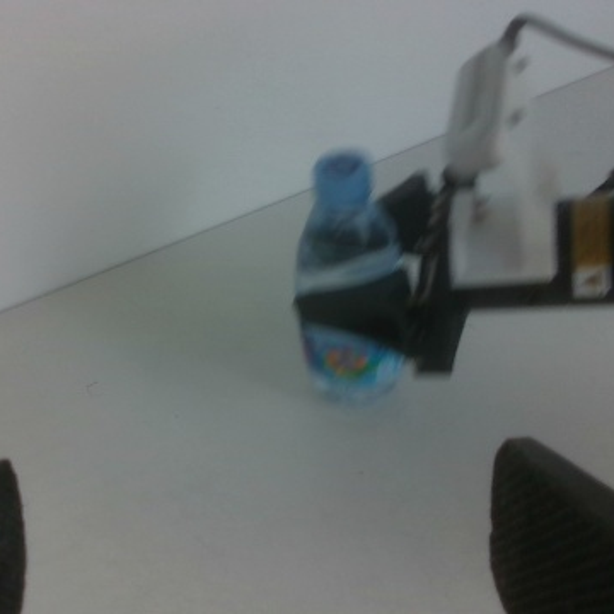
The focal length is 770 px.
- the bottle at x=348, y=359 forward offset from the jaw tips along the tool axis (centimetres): 30.9
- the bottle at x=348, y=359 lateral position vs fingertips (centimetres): right 6.0
